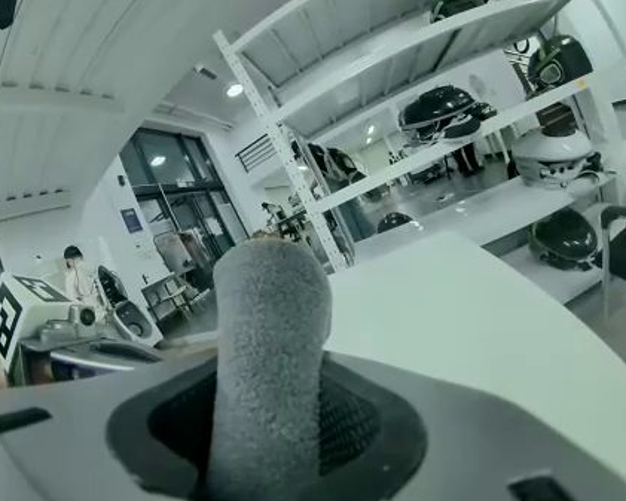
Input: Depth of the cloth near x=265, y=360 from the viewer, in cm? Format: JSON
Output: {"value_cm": 6.7}
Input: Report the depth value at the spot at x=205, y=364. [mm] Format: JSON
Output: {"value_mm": 71}
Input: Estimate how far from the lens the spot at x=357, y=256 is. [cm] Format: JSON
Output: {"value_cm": 125.9}
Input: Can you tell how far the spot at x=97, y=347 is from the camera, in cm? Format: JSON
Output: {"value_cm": 14.3}
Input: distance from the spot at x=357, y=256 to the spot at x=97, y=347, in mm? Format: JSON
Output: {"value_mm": 1202}
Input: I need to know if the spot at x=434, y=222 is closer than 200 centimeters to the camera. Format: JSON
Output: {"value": true}
